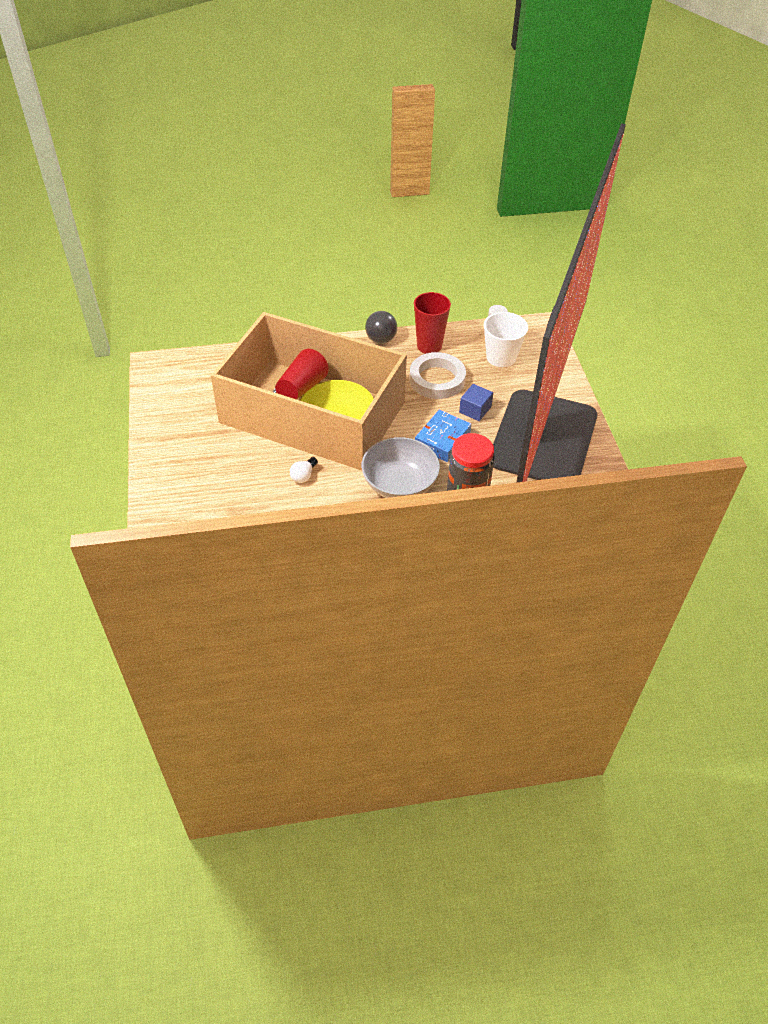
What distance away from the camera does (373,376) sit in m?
1.772

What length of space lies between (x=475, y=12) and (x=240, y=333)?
2.716 meters

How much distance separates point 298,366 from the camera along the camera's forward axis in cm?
171.2

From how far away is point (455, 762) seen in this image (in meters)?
1.892

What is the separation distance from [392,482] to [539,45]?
2.073m

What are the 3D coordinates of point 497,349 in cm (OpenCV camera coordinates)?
(22.5, -32.2, 182.3)

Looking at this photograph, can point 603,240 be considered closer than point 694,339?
No

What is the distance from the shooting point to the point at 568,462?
168.5 centimetres

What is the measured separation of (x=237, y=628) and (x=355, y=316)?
191.8cm

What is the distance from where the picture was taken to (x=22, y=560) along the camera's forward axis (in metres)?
2.438

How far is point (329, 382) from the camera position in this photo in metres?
1.776

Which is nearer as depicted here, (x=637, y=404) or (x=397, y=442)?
(x=397, y=442)

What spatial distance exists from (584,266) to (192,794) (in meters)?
1.220

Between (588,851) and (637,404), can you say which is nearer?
(588,851)

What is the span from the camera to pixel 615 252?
336.6 centimetres

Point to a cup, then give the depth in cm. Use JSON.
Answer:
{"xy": [302, 374], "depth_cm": 170.3}

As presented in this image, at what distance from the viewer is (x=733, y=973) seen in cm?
181.6

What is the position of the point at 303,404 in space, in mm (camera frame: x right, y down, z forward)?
(-141, -188, 1615)
